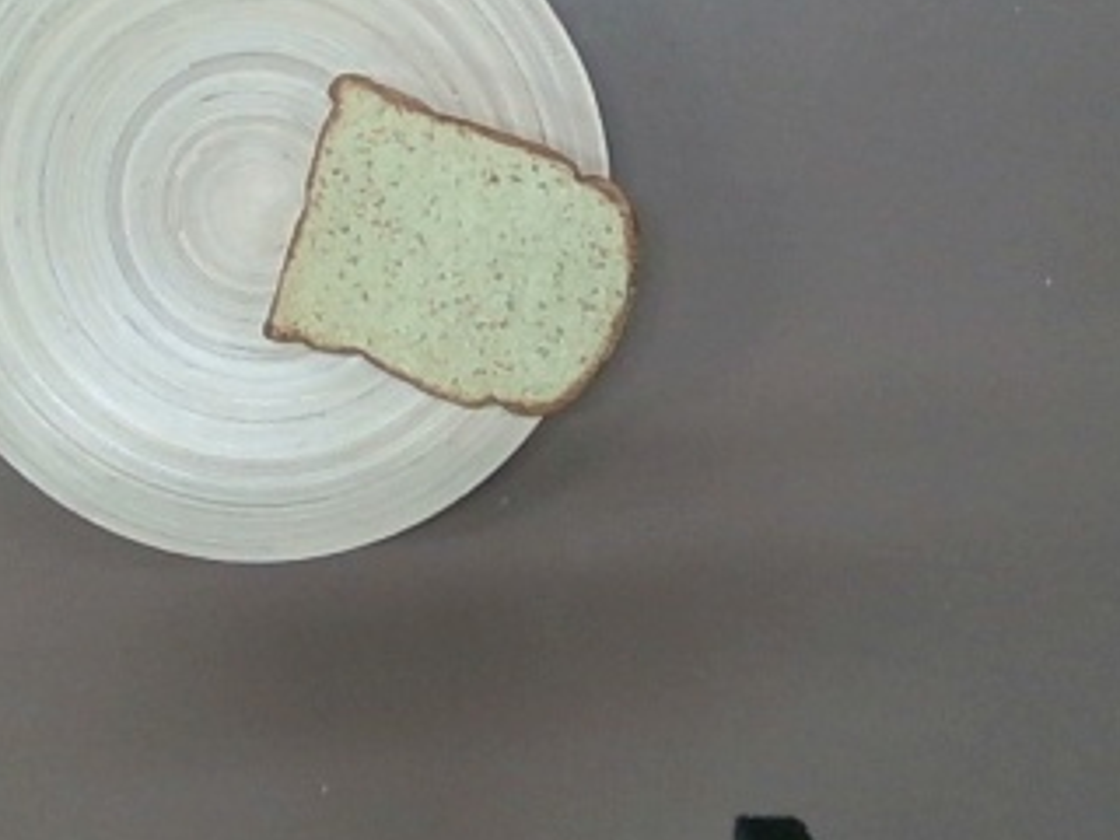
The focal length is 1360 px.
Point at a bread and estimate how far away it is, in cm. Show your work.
Pixel: (456, 250)
Edges: (304, 203), (624, 317)
Apparent size = √((624 − 304)² + (317 − 203)²) = 340 px
Actual size ≈ 13.9 cm
Distance = focal length × actual size / apparent size = 1360 × 13.9 / 340 = 55.6 cm
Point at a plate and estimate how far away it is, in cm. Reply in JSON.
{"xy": [99, 229], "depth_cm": 58.5}
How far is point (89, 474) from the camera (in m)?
0.582
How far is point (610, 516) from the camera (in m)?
0.608
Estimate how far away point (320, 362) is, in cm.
58.9
